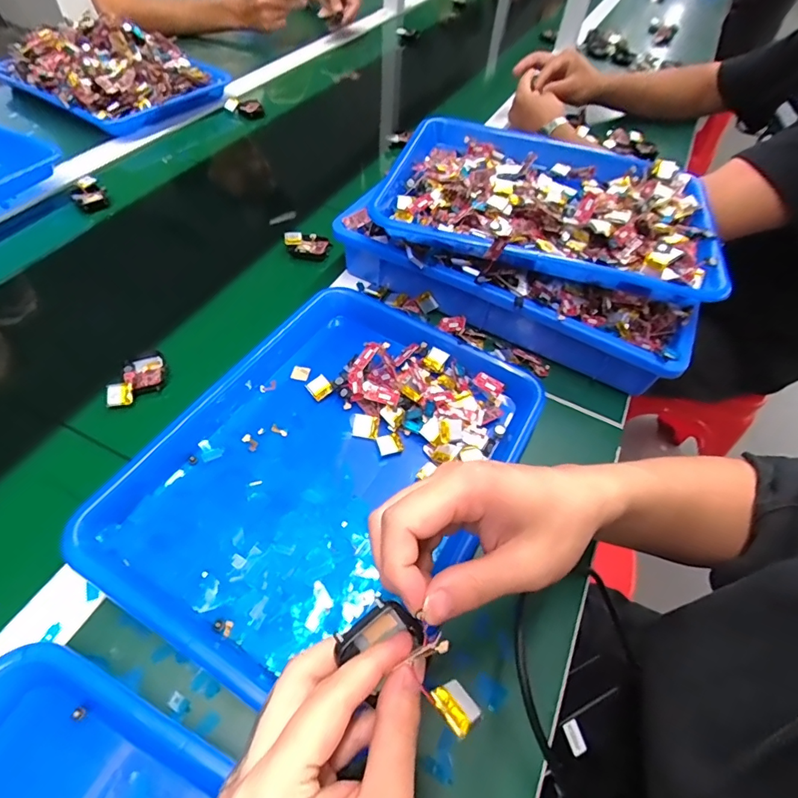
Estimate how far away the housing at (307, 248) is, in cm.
56.9
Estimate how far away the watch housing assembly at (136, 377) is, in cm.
42.5
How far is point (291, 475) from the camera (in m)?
0.360
